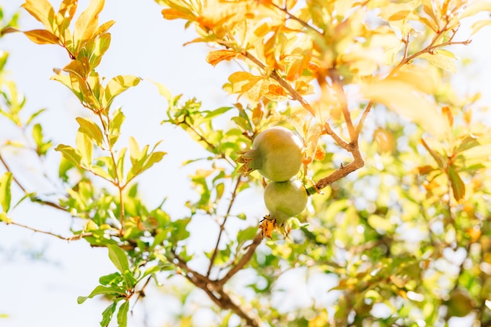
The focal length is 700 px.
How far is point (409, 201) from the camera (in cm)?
123.8
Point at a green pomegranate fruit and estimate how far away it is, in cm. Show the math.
Location: (274, 154)
Opposite edges: (239, 168), (302, 145)
Size in pixels = sqrt((302 - 239)^2 + (168 - 145)^2) = 67 px
Real size ≈ 6.8 cm
Depth = focal length * real size / size in pixels = 700 * 6.8 / 67 = 71.0 cm
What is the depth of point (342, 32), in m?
0.579
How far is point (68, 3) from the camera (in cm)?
67.6
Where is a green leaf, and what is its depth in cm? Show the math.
Location: (103, 292)
Opposite edges: (77, 298), (125, 288)
Size in pixels = sqrt((125 - 77)^2 + (298 - 288)^2) = 49 px
Real size ≈ 5.1 cm
Depth = focal length * real size / size in pixels = 700 * 5.1 / 49 = 72.9 cm
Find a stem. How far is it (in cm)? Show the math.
Location: (116, 176)
Opposite edges: (100, 112), (124, 233)
Size in pixels = sqrt((124 - 100)^2 + (233 - 112)^2) = 123 px
Real size ≈ 14.6 cm
Depth = focal length * real size / size in pixels = 700 * 14.6 / 123 = 83.1 cm
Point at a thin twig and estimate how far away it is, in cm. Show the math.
Location: (223, 227)
Opposite edges: (207, 275), (239, 176)
Size in pixels = sqrt((239 - 207)^2 + (275 - 176)^2) = 104 px
Real size ≈ 13.9 cm
Depth = focal length * real size / size in pixels = 700 * 13.9 / 104 = 93.6 cm
